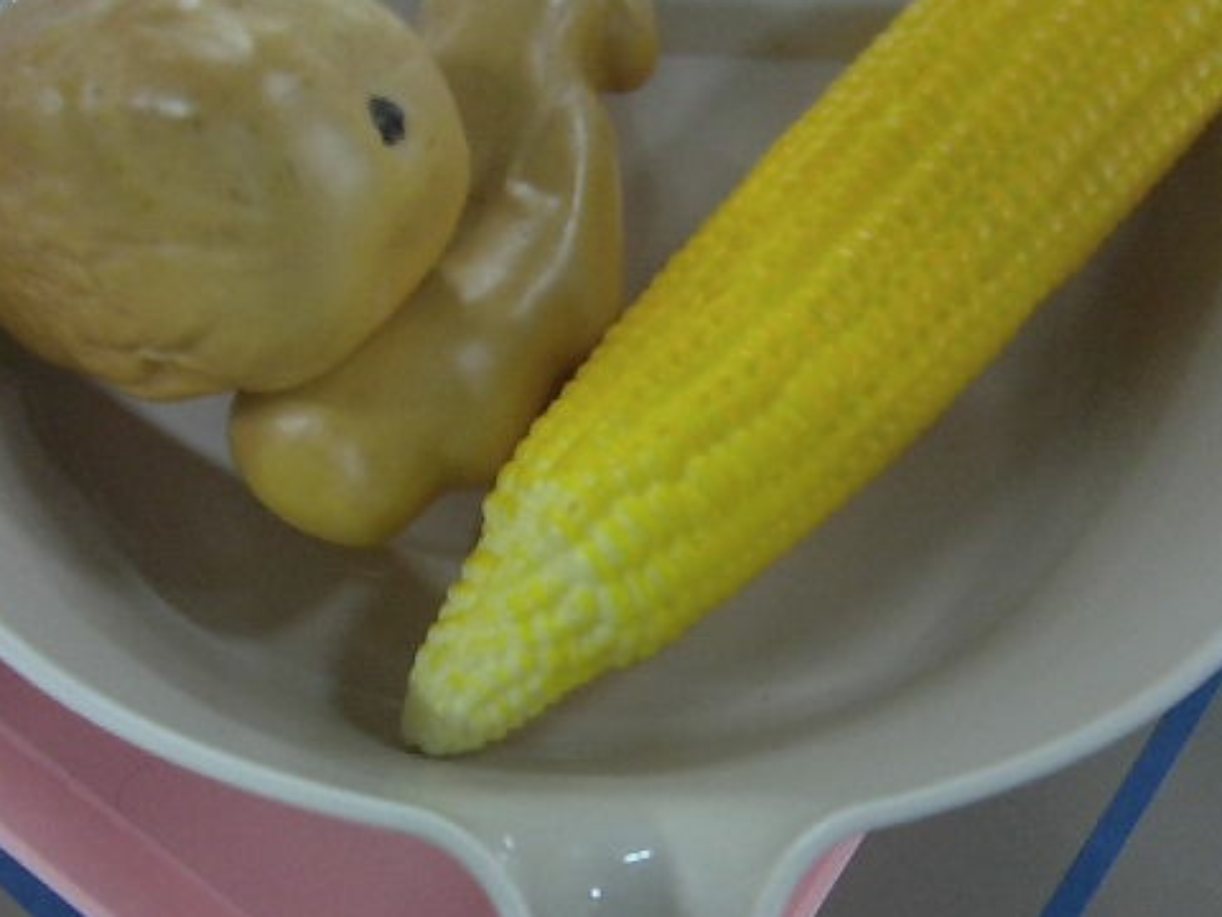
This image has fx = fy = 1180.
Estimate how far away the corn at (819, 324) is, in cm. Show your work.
Real span ≈ 4.3 cm
Endpoints: (708, 219), (928, 427)
Apparent span = √((928 - 708)² + (427 - 219)²) = 303 px
Depth = focal length × real span / apparent span = 1180 × 4.3 / 303 = 16.7 cm
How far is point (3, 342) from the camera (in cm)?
17.7
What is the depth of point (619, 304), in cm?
17.9
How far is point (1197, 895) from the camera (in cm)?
37.1
